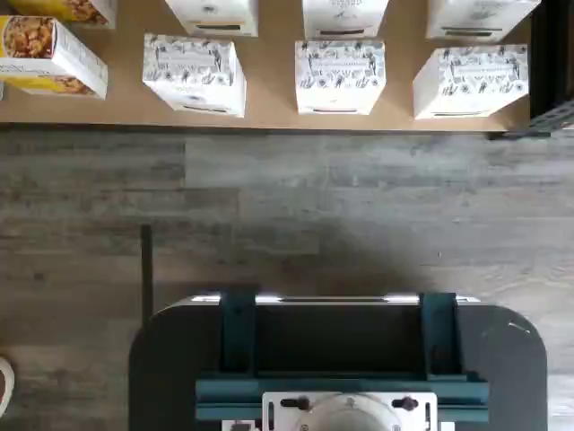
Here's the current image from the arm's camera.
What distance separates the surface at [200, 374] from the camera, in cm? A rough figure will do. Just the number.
65
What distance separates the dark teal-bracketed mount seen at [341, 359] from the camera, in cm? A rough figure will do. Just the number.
64
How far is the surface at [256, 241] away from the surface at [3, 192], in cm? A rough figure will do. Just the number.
48
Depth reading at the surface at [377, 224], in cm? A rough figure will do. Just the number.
99
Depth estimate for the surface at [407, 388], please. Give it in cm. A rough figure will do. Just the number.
59
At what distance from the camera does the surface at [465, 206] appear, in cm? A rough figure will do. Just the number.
99
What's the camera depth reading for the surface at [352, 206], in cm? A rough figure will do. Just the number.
100
